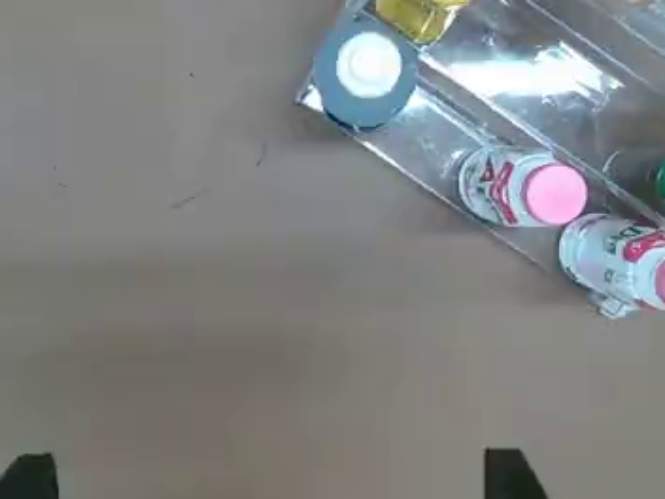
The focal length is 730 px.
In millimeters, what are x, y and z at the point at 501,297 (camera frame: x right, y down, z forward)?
(156, 44, 684)

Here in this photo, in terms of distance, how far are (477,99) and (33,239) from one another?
42.4 centimetres

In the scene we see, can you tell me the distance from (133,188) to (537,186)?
37.5 centimetres

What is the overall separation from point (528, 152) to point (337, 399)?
0.983ft

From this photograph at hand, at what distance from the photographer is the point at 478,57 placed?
0.591 meters

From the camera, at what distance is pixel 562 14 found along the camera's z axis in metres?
0.562

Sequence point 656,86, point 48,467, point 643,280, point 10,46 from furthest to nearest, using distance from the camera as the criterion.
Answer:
point 10,46 > point 656,86 > point 643,280 > point 48,467

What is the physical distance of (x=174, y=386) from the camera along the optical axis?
69.7 cm

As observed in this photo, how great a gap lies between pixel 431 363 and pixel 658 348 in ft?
0.690

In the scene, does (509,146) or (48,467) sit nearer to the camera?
(48,467)

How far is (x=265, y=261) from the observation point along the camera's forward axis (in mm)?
681

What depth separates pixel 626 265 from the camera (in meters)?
0.529

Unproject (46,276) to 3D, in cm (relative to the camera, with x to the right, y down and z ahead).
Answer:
(-26.9, 2.5, 68.4)

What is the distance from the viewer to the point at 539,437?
27.60 inches

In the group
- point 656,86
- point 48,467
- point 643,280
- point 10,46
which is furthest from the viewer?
point 10,46

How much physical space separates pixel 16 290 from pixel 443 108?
43.1cm

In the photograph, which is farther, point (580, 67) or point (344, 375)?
point (344, 375)

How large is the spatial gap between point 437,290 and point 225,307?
0.197m

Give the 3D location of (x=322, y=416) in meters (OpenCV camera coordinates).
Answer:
(-0.010, 0.156, 0.700)

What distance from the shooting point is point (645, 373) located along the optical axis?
0.692m

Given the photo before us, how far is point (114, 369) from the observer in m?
0.695

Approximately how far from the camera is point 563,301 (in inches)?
26.92

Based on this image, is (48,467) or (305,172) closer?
(48,467)
